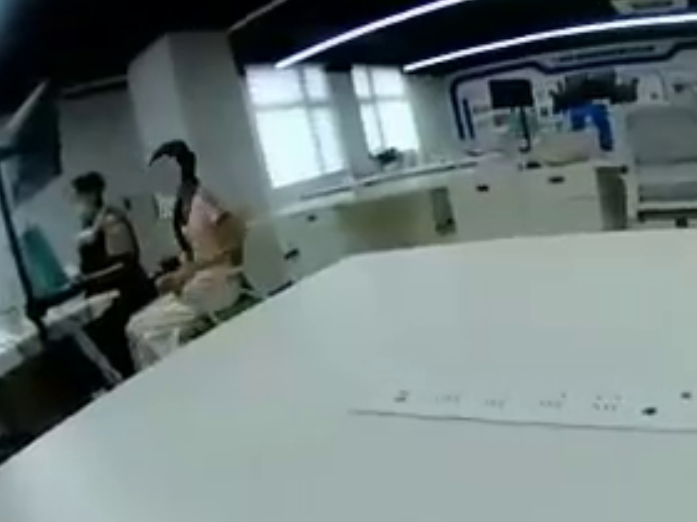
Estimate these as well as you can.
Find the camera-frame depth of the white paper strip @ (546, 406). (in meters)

0.342 meters

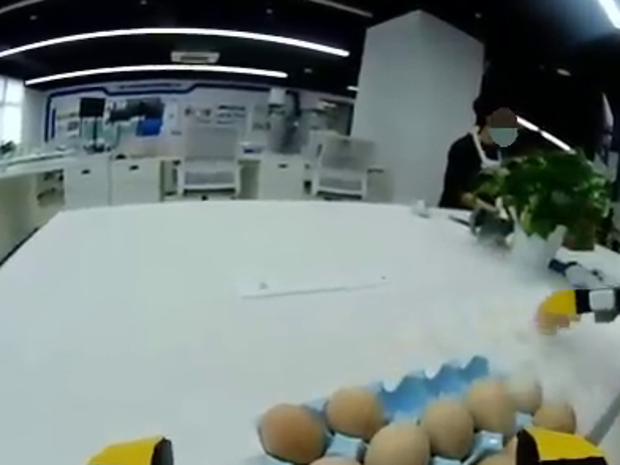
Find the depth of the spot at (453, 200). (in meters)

1.483 meters

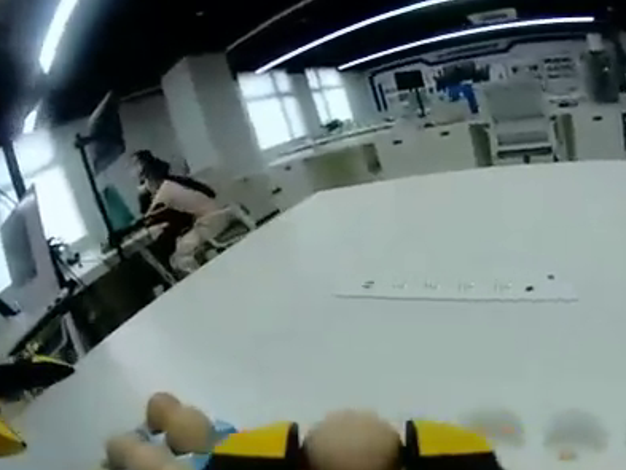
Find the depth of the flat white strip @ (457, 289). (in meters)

0.343 meters

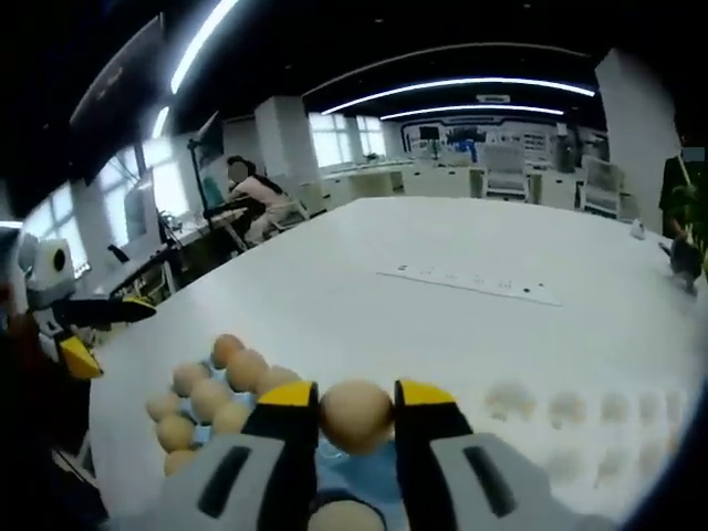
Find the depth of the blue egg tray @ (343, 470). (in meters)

0.105 meters

